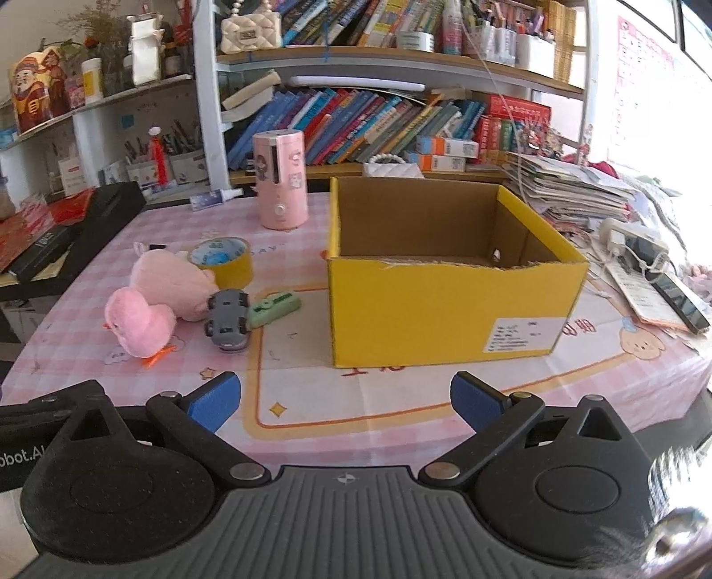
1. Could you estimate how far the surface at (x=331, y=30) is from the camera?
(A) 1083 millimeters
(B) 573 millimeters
B
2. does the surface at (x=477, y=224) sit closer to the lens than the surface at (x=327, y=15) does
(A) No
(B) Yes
B
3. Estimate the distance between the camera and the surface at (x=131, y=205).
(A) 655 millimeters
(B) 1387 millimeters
A
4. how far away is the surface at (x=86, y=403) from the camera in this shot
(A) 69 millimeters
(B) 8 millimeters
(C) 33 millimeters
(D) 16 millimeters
A
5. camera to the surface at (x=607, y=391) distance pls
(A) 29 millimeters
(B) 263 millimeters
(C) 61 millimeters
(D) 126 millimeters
B
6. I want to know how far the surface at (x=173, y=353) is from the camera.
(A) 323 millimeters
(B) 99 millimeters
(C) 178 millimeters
A
